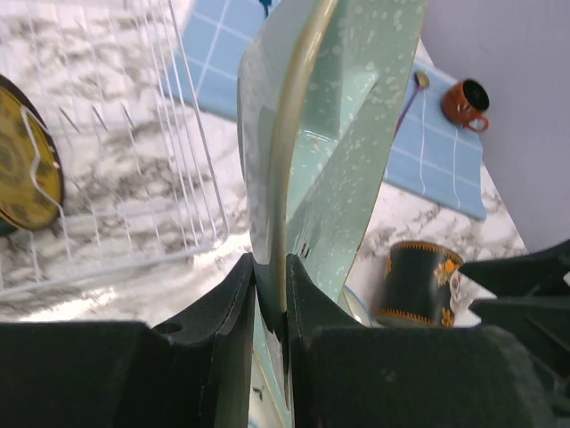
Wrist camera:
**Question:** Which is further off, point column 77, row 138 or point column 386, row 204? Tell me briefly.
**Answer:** Point column 386, row 204 is deeper.

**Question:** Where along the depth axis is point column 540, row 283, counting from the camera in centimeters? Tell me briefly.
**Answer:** Depth: 33 cm.

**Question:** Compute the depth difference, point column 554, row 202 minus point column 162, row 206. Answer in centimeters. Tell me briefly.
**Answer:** Just about 22 cm.

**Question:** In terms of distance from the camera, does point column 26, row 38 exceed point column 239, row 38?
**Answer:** no

